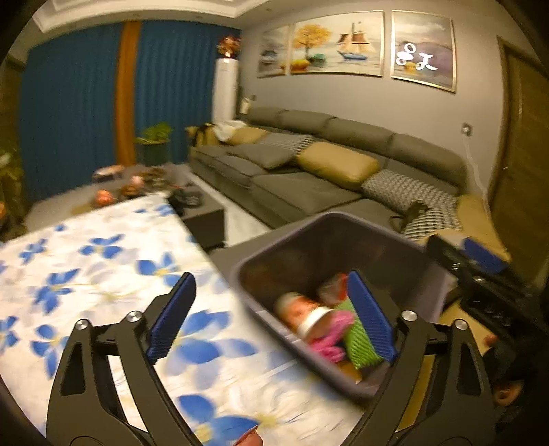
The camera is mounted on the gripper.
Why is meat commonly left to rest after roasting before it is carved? Resting allows the juices to settle within the meat, so that less is lost when it is carved.
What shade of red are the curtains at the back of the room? The curtains are not red; they are mainly blue, with an orange-brown section between them.
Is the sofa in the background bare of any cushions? No, several cushions are resting on the sofa.
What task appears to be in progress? Items seem to be being placed into or taken out of a dark container using a gripper.
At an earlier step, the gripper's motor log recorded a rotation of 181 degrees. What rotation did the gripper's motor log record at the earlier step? The log recorded a rotation of 181 degrees.
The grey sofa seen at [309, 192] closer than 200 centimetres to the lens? yes
